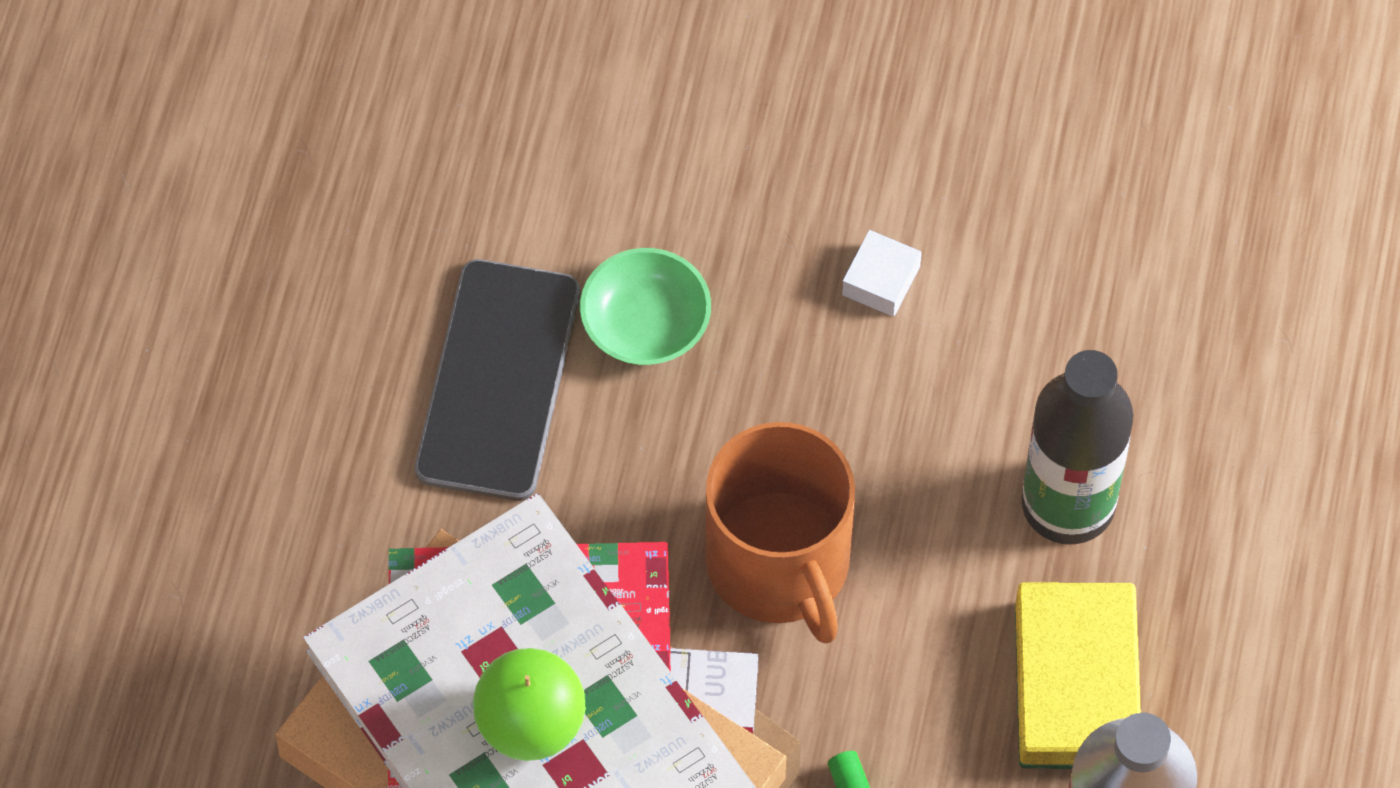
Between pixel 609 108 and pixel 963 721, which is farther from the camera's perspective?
pixel 609 108

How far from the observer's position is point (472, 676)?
264.6 cm

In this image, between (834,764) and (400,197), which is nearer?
(834,764)

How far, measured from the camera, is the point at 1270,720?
2793 millimetres

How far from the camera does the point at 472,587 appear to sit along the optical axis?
267.0 cm

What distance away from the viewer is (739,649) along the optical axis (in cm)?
281.2

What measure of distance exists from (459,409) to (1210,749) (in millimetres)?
494

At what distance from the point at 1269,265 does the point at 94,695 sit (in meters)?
0.762

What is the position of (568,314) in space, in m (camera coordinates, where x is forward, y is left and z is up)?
(2.899, 0.080, 0.048)

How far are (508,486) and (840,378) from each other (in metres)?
0.214

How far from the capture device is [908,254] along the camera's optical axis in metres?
2.905

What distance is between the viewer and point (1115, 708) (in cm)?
276.3

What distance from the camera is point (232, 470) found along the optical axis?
2862mm

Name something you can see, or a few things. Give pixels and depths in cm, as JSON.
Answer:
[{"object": "block", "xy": [881, 273], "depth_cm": 290.0}, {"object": "bottle", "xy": [1077, 451], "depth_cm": 273.0}]

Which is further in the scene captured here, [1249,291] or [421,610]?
[1249,291]

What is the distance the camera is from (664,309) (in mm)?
2906

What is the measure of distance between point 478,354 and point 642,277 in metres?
0.113

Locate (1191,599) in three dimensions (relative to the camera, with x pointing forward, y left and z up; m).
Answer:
(2.827, -0.292, -0.122)
